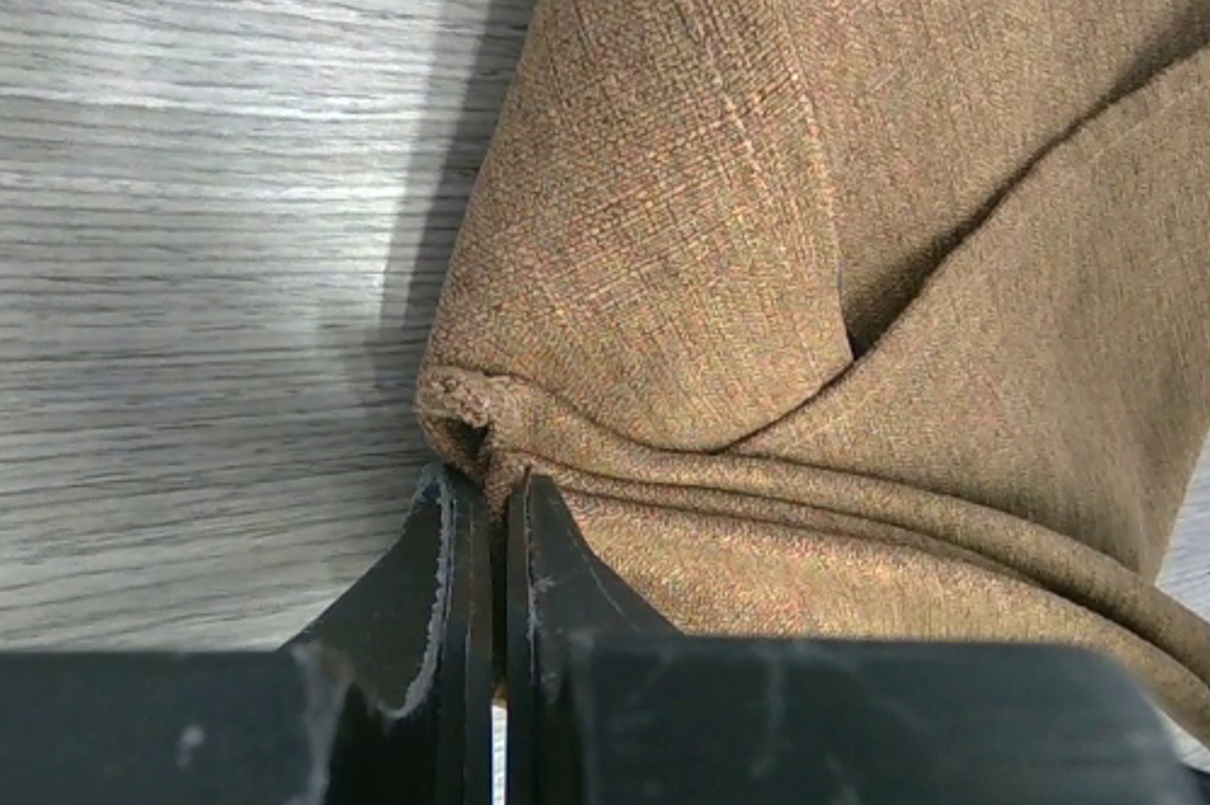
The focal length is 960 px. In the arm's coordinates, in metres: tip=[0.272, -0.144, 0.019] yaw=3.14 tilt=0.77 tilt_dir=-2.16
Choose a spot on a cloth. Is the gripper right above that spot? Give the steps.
Cloth: at (871, 250)
Going straight down, the gripper lands at: (471, 476)
Offset right in the picture: about 0.077 m
Offset up in the picture: about 0.033 m
Picture right, in the arm's axes = (cos(yaw), sin(yaw)) = (cos(3.14), sin(3.14)) = (-1.000, 0.002)
Picture up, in the arm's axes = (-sin(yaw), cos(yaw)) = (-0.002, -1.000)
Move = offset right * picture right + offset up * picture up = 0.077 * (-1.000, 0.002) + 0.033 * (-0.002, -1.000) = (-0.077, -0.033) m
Target = tip + move = (0.272, -0.144) + (-0.077, -0.033) = (0.195, -0.177) m
Distance to move = sqrt((-0.077)^2 + (-0.033)^2) = 0.084 m
Lined up (within 0.02 m)? 0.084 >= 0.02, so no
